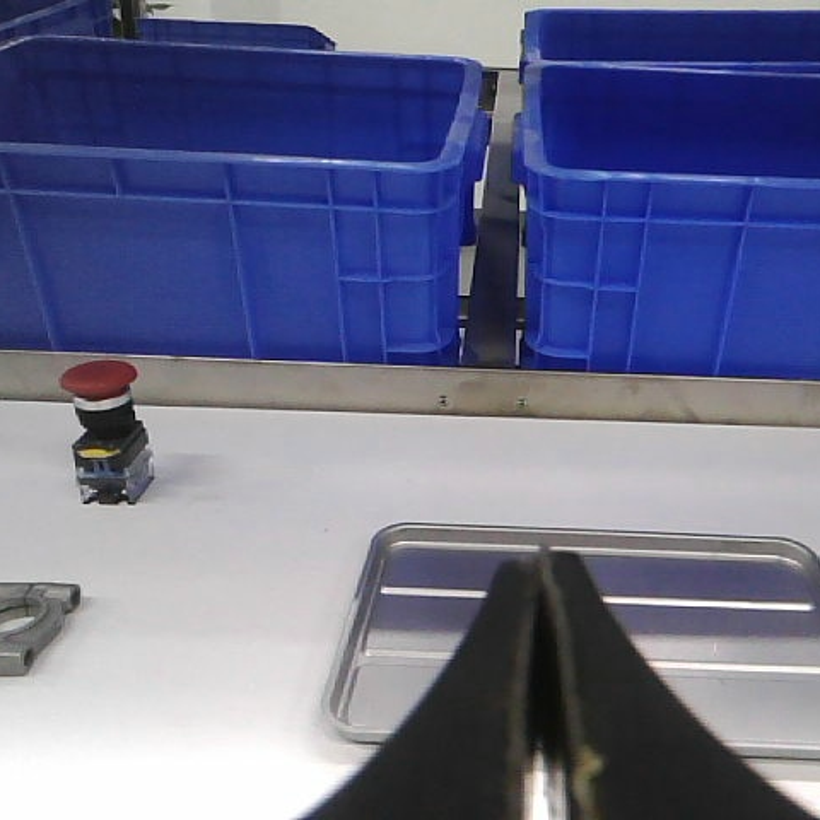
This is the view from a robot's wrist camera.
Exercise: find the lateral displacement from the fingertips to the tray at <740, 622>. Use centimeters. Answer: Right 10.0 centimeters
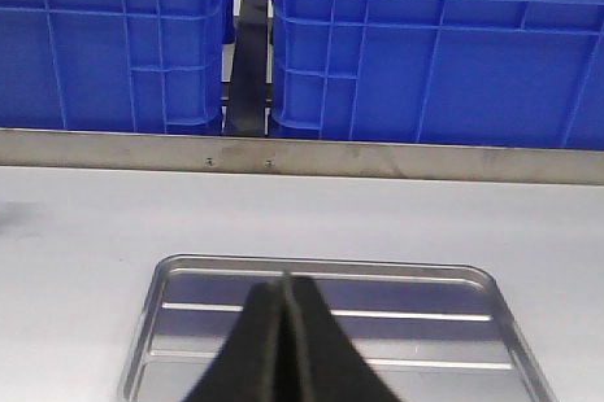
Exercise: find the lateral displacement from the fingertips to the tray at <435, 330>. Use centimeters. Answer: Right 10.0 centimeters
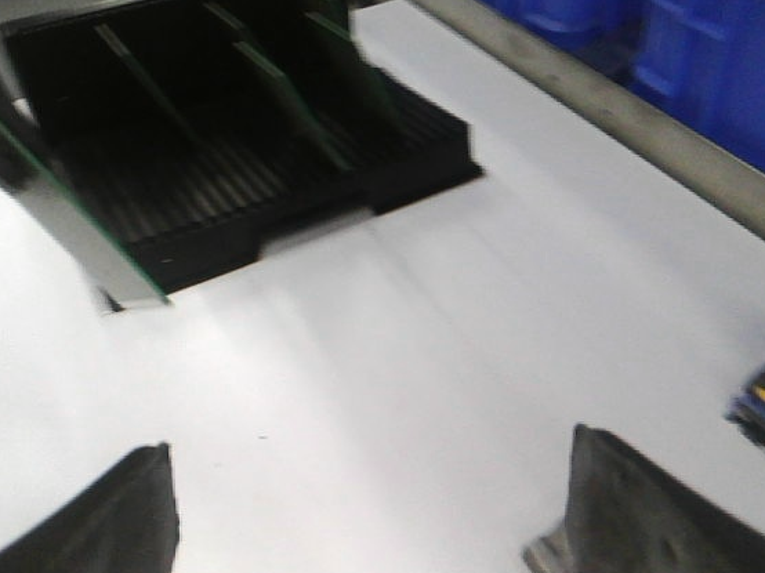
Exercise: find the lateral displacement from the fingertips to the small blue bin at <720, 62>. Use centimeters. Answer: Right 21.7 centimeters
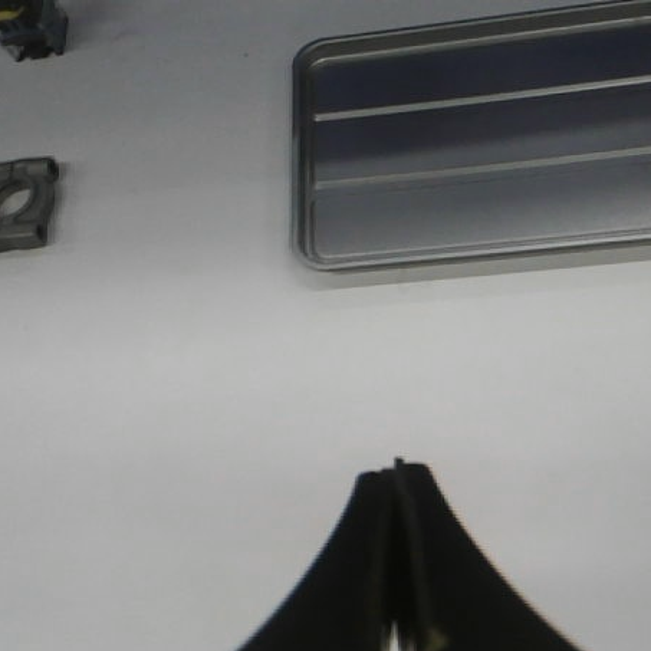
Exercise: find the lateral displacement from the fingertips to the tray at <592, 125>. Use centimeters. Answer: Right 9.9 centimeters
